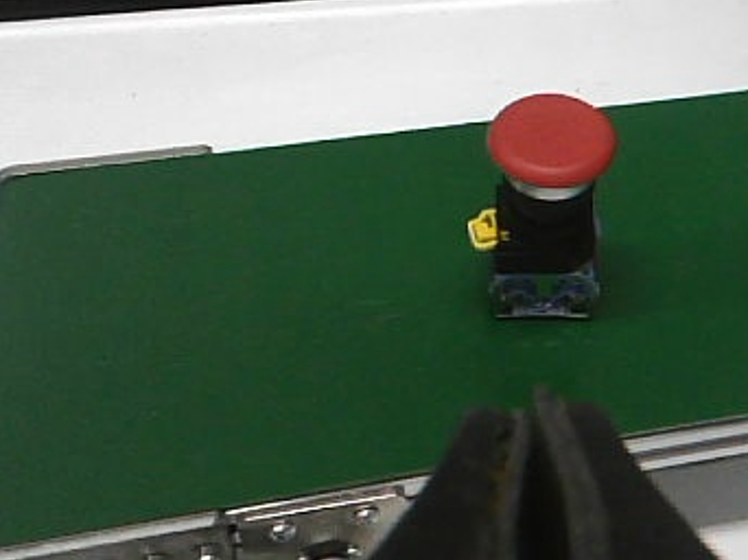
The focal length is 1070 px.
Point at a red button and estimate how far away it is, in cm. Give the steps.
Location: (554, 143)
Edges: (488, 141), (615, 141)
Size in the image = 615 − 488 = 127 px
Physical size ≈ 3.7 cm
Depth = focal length × physical size ÷ size in the image = 1070 × 3.7 ÷ 127 = 31.2 cm
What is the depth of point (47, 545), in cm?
30.4
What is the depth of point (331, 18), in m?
0.57
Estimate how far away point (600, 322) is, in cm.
36.5
